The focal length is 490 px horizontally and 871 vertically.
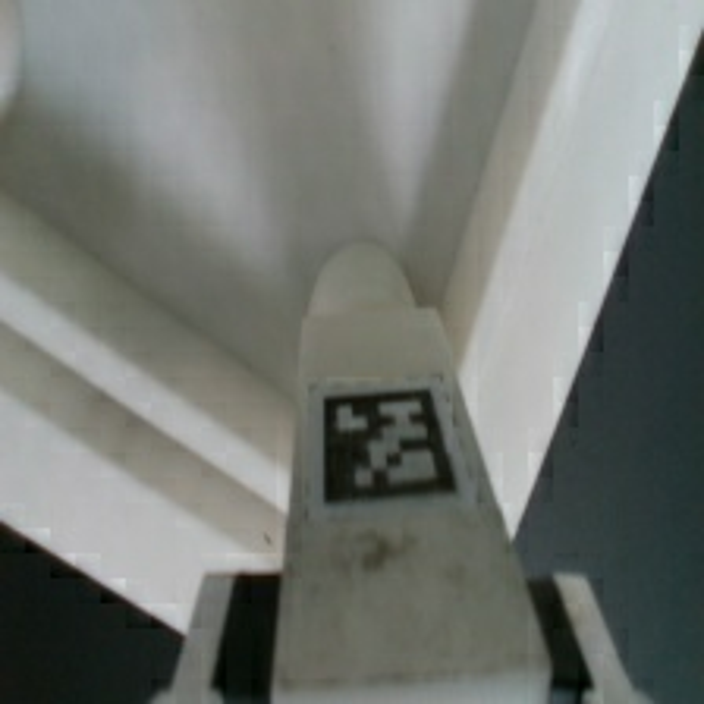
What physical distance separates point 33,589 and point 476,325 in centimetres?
15.0

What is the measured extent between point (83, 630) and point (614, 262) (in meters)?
0.174

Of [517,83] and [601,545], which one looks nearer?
[517,83]

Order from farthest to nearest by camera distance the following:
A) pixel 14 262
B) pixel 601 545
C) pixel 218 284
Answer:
pixel 601 545, pixel 218 284, pixel 14 262

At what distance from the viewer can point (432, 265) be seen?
0.486 ft

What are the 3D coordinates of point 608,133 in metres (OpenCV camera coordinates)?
(0.058, -0.028, 0.115)

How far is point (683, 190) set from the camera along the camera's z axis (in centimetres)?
14.9

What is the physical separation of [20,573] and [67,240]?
2.69 inches

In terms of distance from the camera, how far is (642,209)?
0.491 feet

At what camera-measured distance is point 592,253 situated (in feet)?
0.396

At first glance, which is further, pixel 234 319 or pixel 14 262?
pixel 234 319

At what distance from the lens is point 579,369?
159 mm

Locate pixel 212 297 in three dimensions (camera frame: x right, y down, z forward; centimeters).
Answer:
(-4.3, -0.8, 14.7)

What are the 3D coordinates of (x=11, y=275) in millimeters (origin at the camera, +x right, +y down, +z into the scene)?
(-81, -9, 116)

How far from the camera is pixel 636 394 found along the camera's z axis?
162 mm

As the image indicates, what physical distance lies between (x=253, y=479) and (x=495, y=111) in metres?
0.088

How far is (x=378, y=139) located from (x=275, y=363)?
49 millimetres

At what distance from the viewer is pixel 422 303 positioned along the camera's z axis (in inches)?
5.89

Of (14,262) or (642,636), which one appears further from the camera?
(642,636)

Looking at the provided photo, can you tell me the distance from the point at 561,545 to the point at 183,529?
0.123m

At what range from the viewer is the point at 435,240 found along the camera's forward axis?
14.7cm

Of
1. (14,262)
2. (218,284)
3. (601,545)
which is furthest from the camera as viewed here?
(601,545)

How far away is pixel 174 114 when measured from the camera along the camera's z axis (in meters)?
0.137
